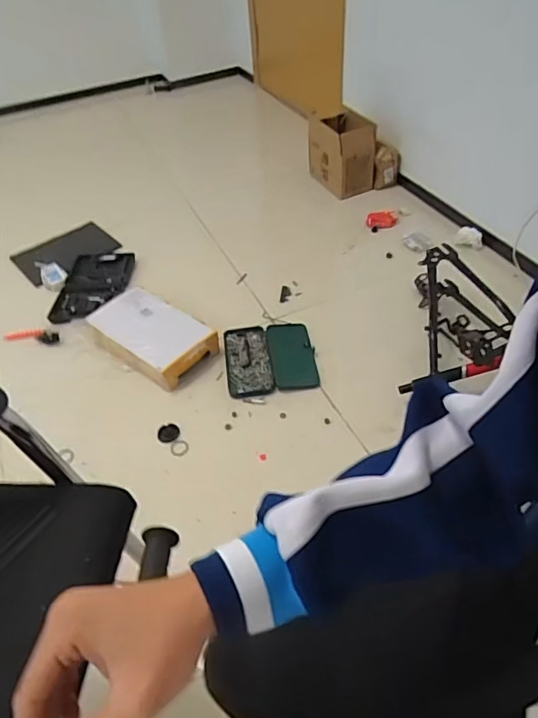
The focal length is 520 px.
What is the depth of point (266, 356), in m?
1.427
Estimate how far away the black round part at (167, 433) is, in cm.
128.8
